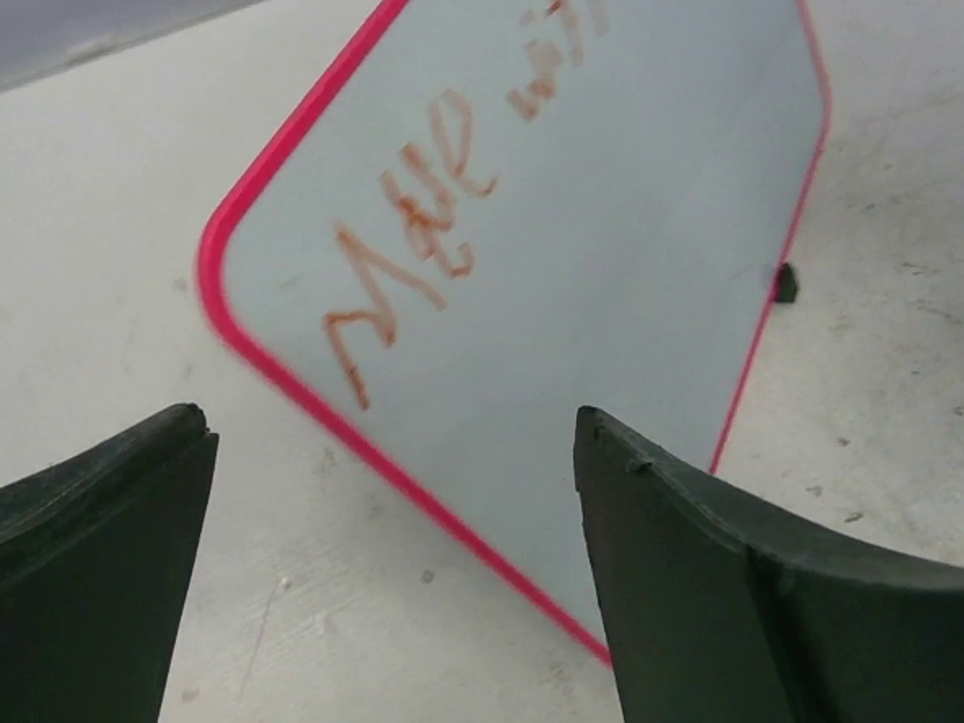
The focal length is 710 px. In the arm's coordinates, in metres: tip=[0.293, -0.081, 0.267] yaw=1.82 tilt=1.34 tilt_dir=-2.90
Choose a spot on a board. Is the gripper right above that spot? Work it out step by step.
Board: pixel (442, 254)
Spot straight below the gripper: (396, 581)
Gap right in the picture ≈ 0.016 m
Gap up in the picture ≈ 0.078 m
Picture right, in the arm's axes = (cos(yaw), sin(yaw)) = (cos(1.82), sin(1.82)) = (-0.247, 0.969)
Picture up, in the arm's axes = (-sin(yaw), cos(yaw)) = (-0.969, -0.247)
Move = gap right × picture right + gap up × picture up = 0.016 × (-0.247, 0.969) + 0.078 × (-0.969, -0.247) = (-0.080, -0.004) m
Target = tip + move = (0.293, -0.081) + (-0.080, -0.004) = (0.213, -0.085) m
Distance to move = √((-0.080)² + (-0.004)²) = 0.080 m
Lined up (within 0.02 m)? 0.080 ≥ 0.02, so no
